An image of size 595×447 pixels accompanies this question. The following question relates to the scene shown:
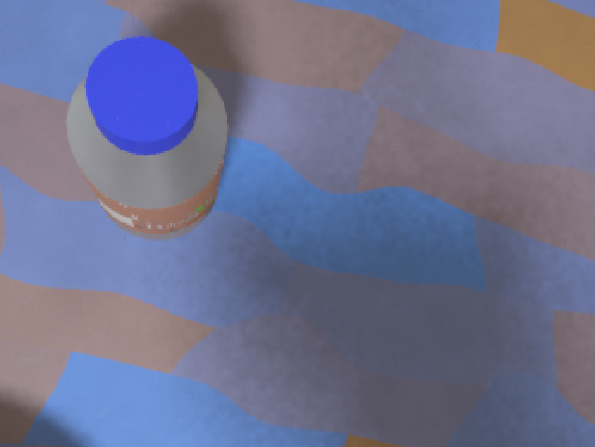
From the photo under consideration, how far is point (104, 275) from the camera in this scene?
0.968 ft

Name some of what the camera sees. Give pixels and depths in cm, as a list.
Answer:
- bottle (148, 138): 20.3 cm

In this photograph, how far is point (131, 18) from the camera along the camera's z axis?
317 millimetres

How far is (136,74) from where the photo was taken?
0.206m

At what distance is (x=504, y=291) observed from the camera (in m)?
0.318

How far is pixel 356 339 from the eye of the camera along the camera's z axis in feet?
1.000

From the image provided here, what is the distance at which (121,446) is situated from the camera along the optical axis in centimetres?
28.4

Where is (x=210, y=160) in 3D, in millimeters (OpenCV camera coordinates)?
(-27, -19, 233)

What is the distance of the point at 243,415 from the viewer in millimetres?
292

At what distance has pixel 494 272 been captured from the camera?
31.9cm
